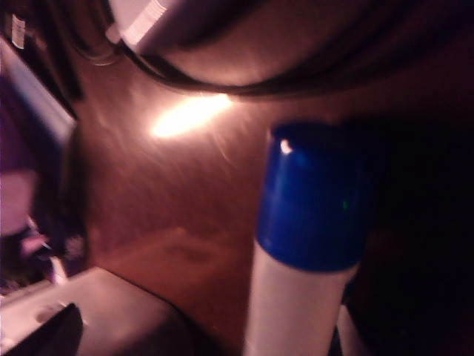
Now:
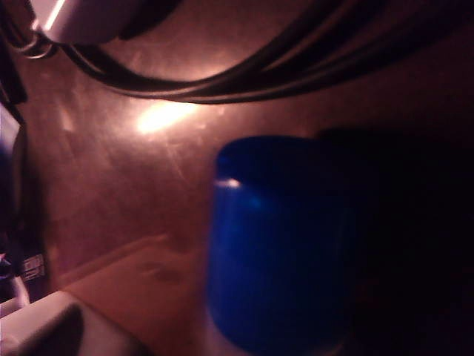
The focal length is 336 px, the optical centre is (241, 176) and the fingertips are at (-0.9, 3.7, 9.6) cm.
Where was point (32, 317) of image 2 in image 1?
[77, 286]
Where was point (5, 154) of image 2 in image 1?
[56, 144]
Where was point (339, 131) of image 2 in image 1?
[358, 120]
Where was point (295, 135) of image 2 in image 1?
[323, 123]
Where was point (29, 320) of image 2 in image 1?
[75, 288]
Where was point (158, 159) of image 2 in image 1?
[206, 147]
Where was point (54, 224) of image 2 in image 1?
[98, 208]
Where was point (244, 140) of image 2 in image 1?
[287, 126]
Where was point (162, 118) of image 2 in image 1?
[214, 113]
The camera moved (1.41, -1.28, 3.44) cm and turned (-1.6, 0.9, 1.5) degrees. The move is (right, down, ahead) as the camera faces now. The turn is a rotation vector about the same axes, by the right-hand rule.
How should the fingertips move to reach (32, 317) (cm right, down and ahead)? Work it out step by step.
Same point in image 1: (77, 286)
Lens distortion: small
Without the rotation = (77, 286) rotated by (1.6, -0.9, -1.5) degrees = (75, 281)
Disparity in x = 75 − 32 = 43 px
Pixels from centre = 75 − 241 = -166 px
Depth = (focal length × move right − pixels from centre × move ahead) ÷ disparity = (336 × 1.41 − (-166) × 3.44) ÷ 43 = (473.76 − (-571.04)) ÷ 43 = 1044.8 ÷ 43 = 24.3 cm
Right of the camera ≈ -15.1 cm
Down from the camera ≈ 10.0 cm
Offset = (right, down, depth) − fingertips = (-15.1, 10.0, 24.3) − (-0.9, 3.7, 9.6) = (-14.2, 6.3, 14.7) cm
Is that point where the fingertips would close? no
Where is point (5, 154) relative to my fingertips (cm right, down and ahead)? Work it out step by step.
Same point in image 1: (56, 144)
Lens distortion: small
Without the rotation = (56, 144) rotated by (1.6, -0.9, -1.5) degrees = (48, 139)
Disparity in x = 48 − 5 = 43 px
Pixels from centre = 48 − 241 = -193 px
Depth = (focal length × move right − pixels from centre × move ahead) ÷ disparity = (336 × 1.41 − (-193) × 3.44) ÷ 43 = (473.76 − (-663.92)) ÷ 43 = 1137.68 ÷ 43 = 26.5 cm
Right of the camera = (x − centre x) × depth ÷ focal length = (5 − 241) × 26.5 ÷ 336 = -18.6 cm
Down from the camera = (y − centre y) × depth ÷ focal length = (154 − 176) × 26.5 ÷ 336 = -1.7 cm
Offset = (right, down, depth) − fingertips = (-18.6, -1.7, 26.5) − (-0.9, 3.7, 9.6) = (-17.7, -5.4, 16.9) cm
Is that point where the fingertips would close? no
